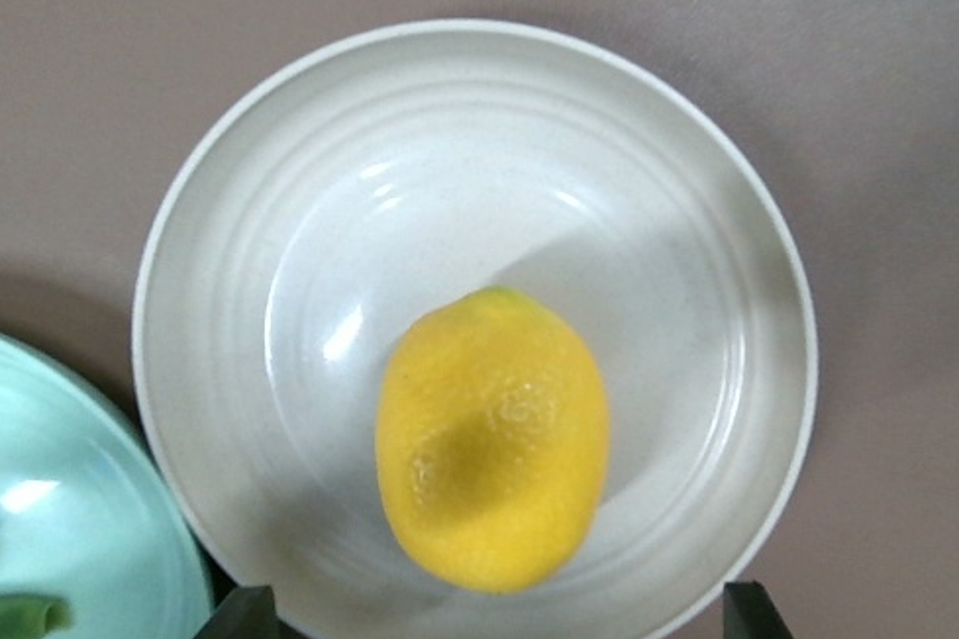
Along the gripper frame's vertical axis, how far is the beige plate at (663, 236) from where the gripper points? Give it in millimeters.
Up 77 mm
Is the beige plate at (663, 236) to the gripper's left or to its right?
Right
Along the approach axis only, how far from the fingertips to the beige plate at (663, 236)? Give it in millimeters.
64 mm
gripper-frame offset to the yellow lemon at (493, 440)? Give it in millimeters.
Left 3 mm; up 30 mm; forward 16 mm
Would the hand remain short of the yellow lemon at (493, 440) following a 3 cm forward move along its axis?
No
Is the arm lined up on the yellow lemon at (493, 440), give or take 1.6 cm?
No
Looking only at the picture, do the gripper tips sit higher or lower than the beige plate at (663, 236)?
Lower
